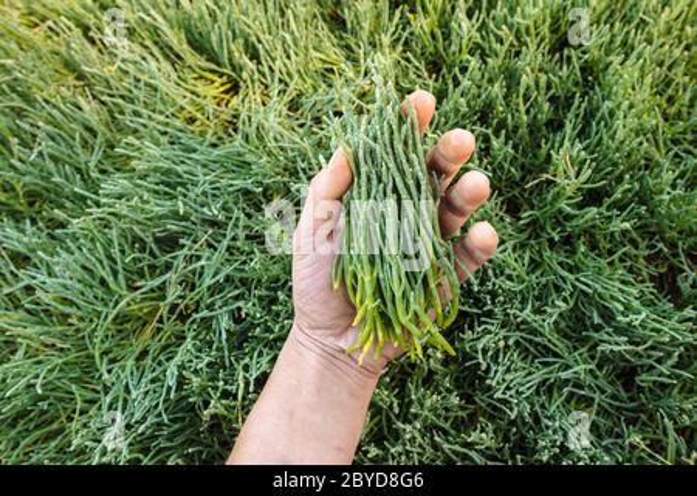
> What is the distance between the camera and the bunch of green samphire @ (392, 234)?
From the lens, the bunch of green samphire @ (392, 234) is about 54.6 centimeters away.
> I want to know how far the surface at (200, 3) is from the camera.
The distance between the lens and the surface at (200, 3) is 70.7 centimeters.
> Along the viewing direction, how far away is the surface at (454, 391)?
The camera sees the surface at (454, 391) at a depth of 66.1 centimeters.
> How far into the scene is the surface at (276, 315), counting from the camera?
The surface at (276, 315) appears at a camera distance of 67.2 centimeters.
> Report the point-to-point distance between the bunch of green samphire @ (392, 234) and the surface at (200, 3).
distance from the bunch of green samphire @ (392, 234) to the surface at (200, 3) is roughly 26.7 centimeters
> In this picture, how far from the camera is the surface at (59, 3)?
Looking through the camera, the surface at (59, 3) is about 73.3 centimeters away.
